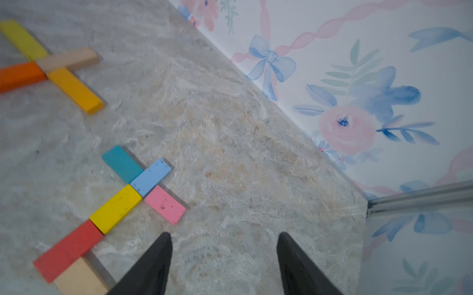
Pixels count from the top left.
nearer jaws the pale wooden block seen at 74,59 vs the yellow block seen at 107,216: The yellow block.
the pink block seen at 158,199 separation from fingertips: 19.8 cm.
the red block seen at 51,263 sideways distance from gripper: 20.3 cm left.
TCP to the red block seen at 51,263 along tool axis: 5.1 cm.
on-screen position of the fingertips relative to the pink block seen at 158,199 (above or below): Below.
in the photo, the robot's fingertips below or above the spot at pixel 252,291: Above.
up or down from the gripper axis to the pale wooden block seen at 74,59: Up.
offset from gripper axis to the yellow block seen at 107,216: 16.5 cm left, then 9.3 cm down.
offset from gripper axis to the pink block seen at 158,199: 10.8 cm left, then 9.6 cm down.
